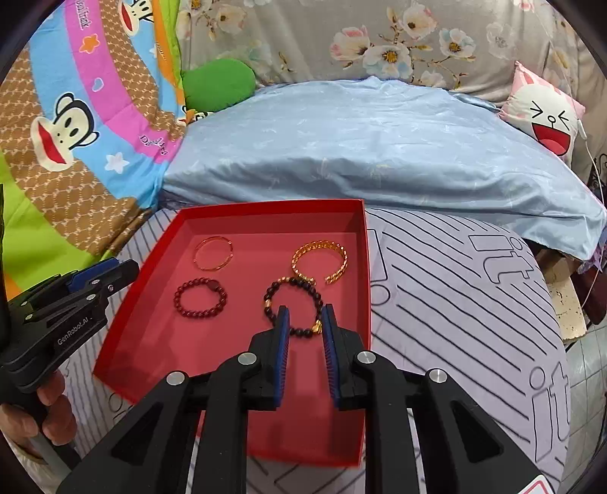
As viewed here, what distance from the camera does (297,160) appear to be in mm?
365

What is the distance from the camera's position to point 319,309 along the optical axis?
21.0 centimetres

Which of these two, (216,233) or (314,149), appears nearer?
(216,233)

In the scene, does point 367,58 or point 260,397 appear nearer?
point 260,397

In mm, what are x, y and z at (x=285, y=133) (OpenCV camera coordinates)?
(-41, -259, 452)

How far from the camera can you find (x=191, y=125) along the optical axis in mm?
689

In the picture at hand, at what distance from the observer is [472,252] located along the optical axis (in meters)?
0.231

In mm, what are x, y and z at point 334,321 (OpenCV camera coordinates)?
(14, 30, 105)

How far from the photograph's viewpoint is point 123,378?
17.0 cm

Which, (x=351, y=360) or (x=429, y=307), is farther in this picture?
(x=429, y=307)

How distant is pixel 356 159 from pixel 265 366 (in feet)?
1.128

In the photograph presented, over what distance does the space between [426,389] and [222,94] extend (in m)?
1.074

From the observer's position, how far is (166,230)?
0.853 ft

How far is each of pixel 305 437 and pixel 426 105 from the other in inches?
33.72

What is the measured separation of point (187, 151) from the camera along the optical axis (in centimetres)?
47.9

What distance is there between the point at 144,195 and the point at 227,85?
69.9 cm

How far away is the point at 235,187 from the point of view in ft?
1.367
